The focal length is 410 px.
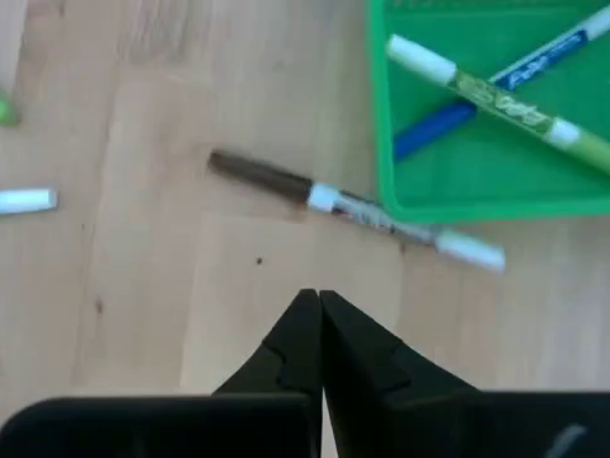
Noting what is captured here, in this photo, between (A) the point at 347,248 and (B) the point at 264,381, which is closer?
(B) the point at 264,381

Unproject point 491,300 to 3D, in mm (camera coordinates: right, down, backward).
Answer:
(82, 32, -188)

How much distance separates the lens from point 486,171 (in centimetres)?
18.8

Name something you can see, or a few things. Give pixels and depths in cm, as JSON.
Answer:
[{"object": "green bin", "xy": [526, 191], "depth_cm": 18.9}]

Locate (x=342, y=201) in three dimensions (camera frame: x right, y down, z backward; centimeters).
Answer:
(1.6, -1.2, -17.9)

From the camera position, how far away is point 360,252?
0.603 feet

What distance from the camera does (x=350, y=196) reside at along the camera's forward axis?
0.590ft

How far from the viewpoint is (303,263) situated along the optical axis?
181 millimetres

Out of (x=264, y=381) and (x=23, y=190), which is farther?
(x=23, y=190)

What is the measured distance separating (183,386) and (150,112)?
0.397 ft

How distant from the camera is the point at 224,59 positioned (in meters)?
0.183

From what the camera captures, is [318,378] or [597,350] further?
[597,350]

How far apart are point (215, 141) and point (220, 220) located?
0.035 metres

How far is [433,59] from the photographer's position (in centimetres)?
16.9

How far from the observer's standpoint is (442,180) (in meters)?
0.187

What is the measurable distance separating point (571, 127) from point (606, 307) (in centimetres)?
8.2

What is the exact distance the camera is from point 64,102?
175 mm

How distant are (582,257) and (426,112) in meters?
0.096
